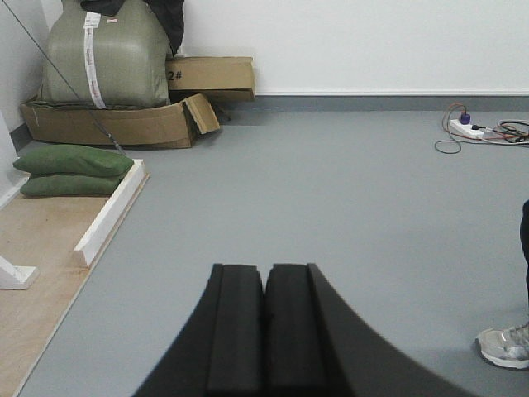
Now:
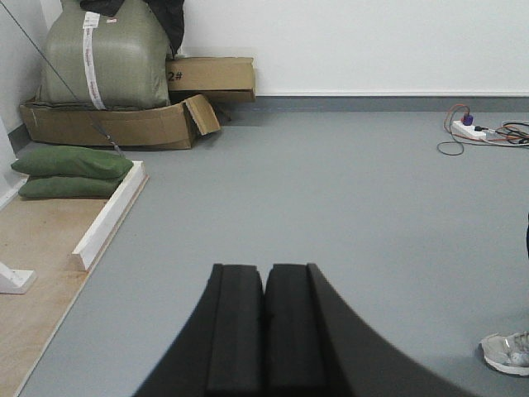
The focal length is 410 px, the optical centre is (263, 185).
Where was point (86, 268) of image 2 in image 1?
[88, 264]
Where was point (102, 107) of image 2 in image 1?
[103, 106]
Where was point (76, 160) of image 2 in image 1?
[77, 158]
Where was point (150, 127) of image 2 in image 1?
[151, 126]
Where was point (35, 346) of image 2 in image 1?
[37, 340]
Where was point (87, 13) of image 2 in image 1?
[87, 13]
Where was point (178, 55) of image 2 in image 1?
[178, 54]
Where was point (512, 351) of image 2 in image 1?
[508, 344]
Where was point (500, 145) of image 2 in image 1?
[497, 143]
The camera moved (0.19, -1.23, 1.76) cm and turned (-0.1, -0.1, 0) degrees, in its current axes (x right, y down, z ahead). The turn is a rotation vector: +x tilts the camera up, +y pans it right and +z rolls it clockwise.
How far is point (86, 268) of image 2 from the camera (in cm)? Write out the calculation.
In image 1: (88, 264)
Lens distortion: small
Corrected for the turn = (88, 264) rotated by (0.1, 0.1, 0) degrees = (89, 263)
Disparity in y = 263 - 268 = -5 px, too small to triangulate
Depth by eye ≈ 141.1 cm
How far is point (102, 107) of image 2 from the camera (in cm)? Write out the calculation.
In image 1: (103, 106)
Lens distortion: small
Corrected for the turn = (103, 106) rotated by (0.1, 0.1, 0) degrees = (104, 105)
Disparity in x = 104 - 102 = 2 px, too small to triangulate
Depth by eye ≈ 208.4 cm
